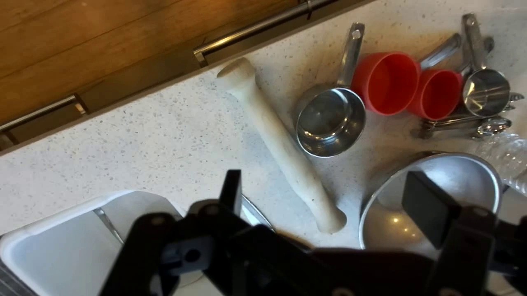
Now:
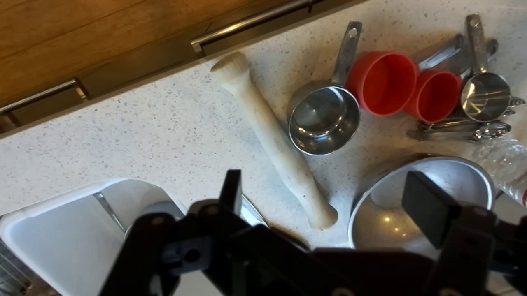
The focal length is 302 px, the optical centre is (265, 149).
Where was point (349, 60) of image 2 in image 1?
[353, 61]
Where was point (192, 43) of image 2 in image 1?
[194, 53]
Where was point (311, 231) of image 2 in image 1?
[320, 236]
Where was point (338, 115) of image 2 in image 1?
[343, 116]
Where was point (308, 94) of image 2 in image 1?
[313, 97]
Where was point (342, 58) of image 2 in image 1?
[346, 59]
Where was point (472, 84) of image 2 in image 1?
[471, 82]
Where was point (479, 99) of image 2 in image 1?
[479, 95]
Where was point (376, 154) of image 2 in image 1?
[381, 155]
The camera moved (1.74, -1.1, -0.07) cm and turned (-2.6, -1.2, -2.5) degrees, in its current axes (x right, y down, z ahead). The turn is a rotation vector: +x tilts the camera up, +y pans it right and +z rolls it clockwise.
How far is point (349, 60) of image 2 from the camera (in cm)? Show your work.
Match in image 1: (353, 61)
Lens distortion: small
With the camera's turn undone = (353, 61) rotated by (2.6, 1.2, 2.5) degrees = (365, 49)
Parallax in x = 365 - 349 = 16 px
Pixels from centre = 365 - 265 = 100 px
Depth = (focal length * move right - pixels from centre * move ahead) / parallax = (302 * 1.74 - 100 * (-0.07)) / 16 = (525.48 - (-7)) / 16 = 532.48 / 16 = 33.3 cm
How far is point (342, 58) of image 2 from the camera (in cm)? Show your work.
Match in image 1: (346, 59)
Lens distortion: small
With the camera's turn undone = (346, 59) rotated by (2.6, 1.2, 2.5) degrees = (358, 47)
Parallax in x = 358 - 342 = 16 px
Pixels from centre = 358 - 265 = 93 px
Depth = (focal length * move right - pixels from centre * move ahead) / parallax = (302 * 1.74 - 93 * (-0.07)) / 16 = (525.48 - (-6.51)) / 16 = 531.99 / 16 = 33.2 cm
